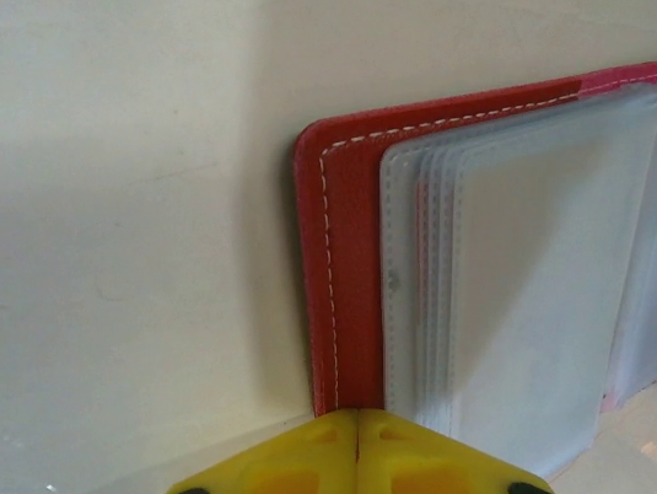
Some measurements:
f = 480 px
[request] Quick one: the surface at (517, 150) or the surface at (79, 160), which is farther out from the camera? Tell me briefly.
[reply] Looks like the surface at (517, 150).
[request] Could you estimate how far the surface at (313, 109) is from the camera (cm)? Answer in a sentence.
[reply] The camera is 6.8 cm from the surface at (313, 109).
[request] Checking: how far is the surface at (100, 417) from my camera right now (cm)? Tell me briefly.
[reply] About 6.8 cm from the camera.
